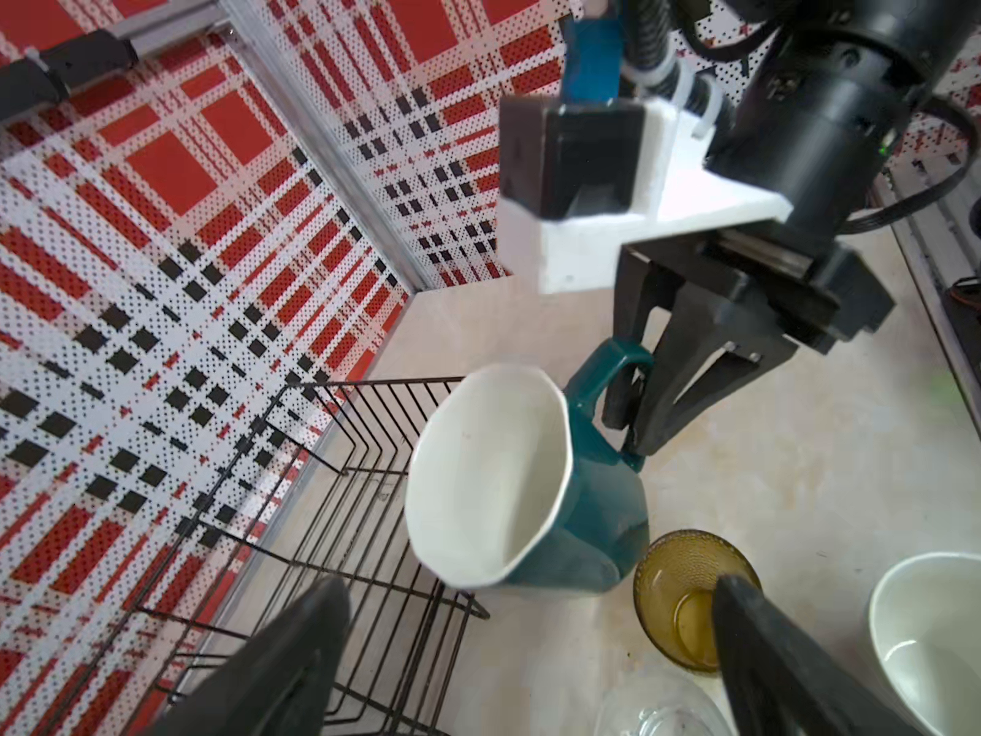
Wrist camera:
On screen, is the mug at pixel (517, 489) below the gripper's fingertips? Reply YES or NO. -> NO
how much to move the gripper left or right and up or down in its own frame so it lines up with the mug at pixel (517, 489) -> Left: 3 mm / down: 59 mm
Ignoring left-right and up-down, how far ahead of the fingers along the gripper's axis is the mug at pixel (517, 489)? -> Around 99 mm
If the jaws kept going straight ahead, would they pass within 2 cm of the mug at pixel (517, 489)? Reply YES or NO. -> NO
